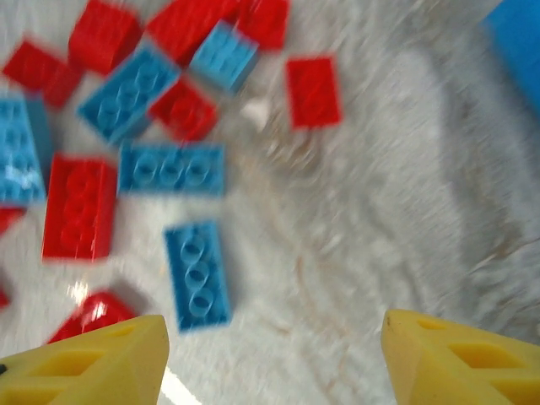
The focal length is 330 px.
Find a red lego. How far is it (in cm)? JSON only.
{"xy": [79, 217], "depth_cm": 19.9}
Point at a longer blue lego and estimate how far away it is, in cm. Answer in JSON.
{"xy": [196, 261], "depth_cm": 20.1}
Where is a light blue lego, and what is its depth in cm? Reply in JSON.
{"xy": [115, 110], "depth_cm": 21.0}
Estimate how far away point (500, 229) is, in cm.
23.4
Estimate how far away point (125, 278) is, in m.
0.217
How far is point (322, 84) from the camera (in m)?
0.214
